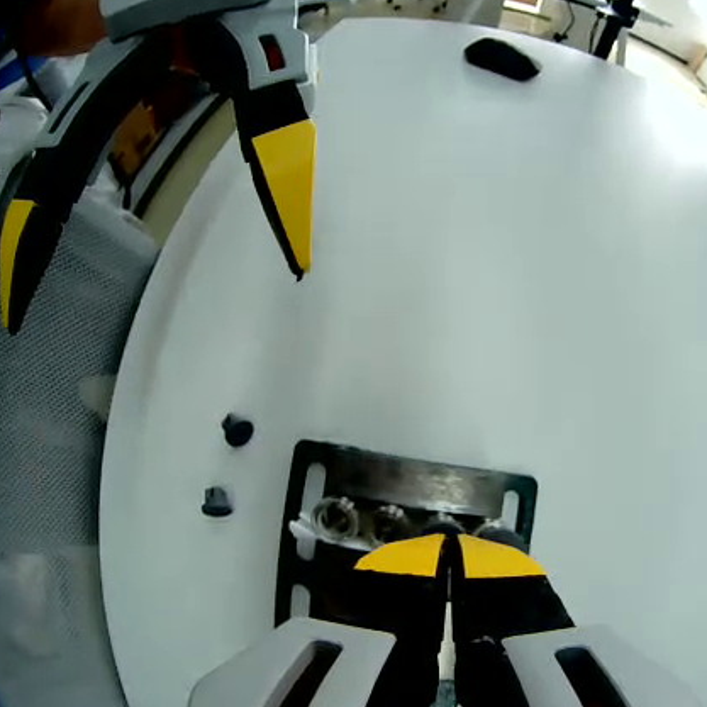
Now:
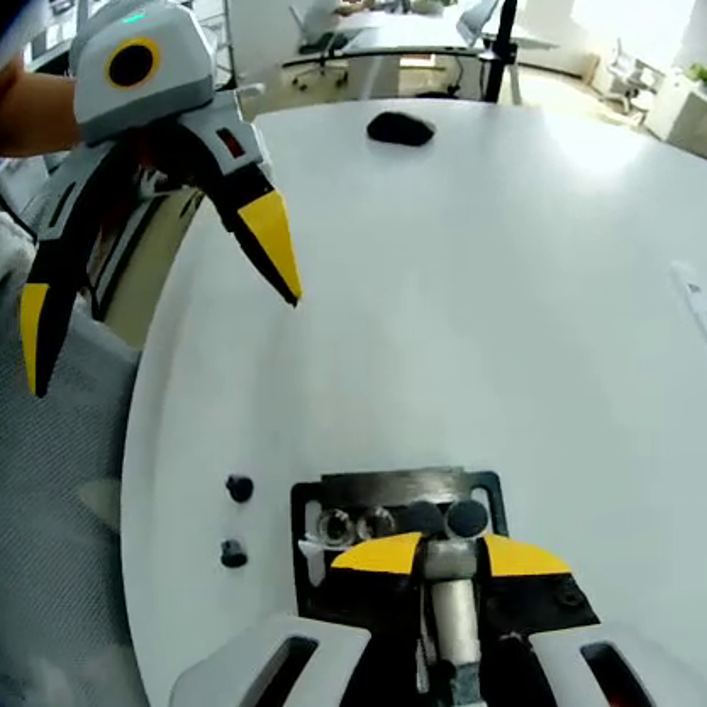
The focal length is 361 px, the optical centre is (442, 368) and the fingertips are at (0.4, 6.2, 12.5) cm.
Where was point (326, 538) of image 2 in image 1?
[321, 527]
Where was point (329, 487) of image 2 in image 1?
[341, 457]
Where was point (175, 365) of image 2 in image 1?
[187, 282]
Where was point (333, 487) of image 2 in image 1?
[345, 459]
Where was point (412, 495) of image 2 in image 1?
[438, 499]
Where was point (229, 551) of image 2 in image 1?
[212, 500]
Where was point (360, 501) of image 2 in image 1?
[373, 491]
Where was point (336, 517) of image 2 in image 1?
[338, 508]
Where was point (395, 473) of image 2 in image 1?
[422, 466]
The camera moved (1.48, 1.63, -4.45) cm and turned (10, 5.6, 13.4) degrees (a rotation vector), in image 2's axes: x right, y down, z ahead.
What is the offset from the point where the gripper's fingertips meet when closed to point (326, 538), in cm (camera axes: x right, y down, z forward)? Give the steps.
Same point in image 1: (321, 527)
Lens distortion: noticeable, but triangulation still works here
Corrected for the turn = (321, 527) rotated by (-10, -5.6, -13.4) degrees = (320, 650)
Shift in y = 650 - 538 = 112 px
Pixels from centre = 650 - 368 = 282 px
Depth = (focal length * move down - pixels from centre * move ahead) / shift = (361 * 1.63 - 282 * (-4.45)) / 112 = (588.43 - (-1254.9)) / 112 = 1843.33 / 112 = 16.5 cm
Right of the camera ~ -6.0 cm
Down from the camera ~ 8.8 cm
From the fingertips = (right, down, depth) - fingertips = (-6.0, 8.8, 16.5) - (0.4, 6.2, 12.5) = (-6.4, 2.6, 4.0) cm
Is that point where the fingertips would close? no
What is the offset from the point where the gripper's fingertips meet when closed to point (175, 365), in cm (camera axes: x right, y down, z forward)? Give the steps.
Same point in image 1: (187, 282)
Lens distortion: too large to triangulate
Depth by eye ~ 24.4 cm
Right of the camera ~ -22.6 cm
Down from the camera ~ -0.3 cm
From the fingertips = (right, down, depth) - fingertips = (-22.6, -0.3, 24.4) - (0.4, 6.2, 12.5) = (-23.0, -6.5, 11.9) cm
Is that point where the fingertips would close? no
